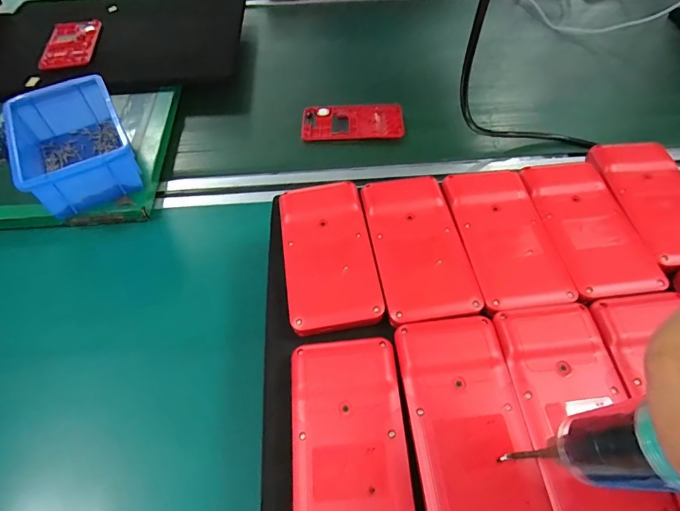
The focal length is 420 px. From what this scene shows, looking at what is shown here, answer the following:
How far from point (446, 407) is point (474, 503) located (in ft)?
0.153

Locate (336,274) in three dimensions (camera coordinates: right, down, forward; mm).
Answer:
(-3, 13, 286)

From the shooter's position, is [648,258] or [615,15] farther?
[615,15]

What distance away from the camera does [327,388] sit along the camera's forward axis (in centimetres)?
24.1

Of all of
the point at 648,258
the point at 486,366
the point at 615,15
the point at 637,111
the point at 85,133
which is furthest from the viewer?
the point at 615,15

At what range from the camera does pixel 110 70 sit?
1.789ft

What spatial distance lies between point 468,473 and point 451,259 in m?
0.131

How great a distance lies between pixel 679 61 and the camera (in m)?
0.623

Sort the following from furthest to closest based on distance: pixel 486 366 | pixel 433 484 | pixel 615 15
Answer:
pixel 615 15, pixel 486 366, pixel 433 484

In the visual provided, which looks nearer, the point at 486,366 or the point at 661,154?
the point at 486,366

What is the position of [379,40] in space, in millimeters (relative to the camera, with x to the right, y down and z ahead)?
(74, -403, 785)

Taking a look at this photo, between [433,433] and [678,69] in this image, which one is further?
[678,69]

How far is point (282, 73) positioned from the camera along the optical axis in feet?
2.682

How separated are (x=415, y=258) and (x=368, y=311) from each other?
5.2cm

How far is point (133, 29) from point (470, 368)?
2.139 ft

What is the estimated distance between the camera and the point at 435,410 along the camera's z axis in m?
0.232

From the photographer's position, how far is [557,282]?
27.6cm

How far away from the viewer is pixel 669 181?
32.5 centimetres

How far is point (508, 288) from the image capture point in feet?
0.899

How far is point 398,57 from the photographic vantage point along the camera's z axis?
792 millimetres

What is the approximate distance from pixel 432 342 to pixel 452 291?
0.039m

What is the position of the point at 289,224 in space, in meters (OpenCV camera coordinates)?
(-0.038, -0.023, 0.312)

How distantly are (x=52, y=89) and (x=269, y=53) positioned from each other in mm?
440
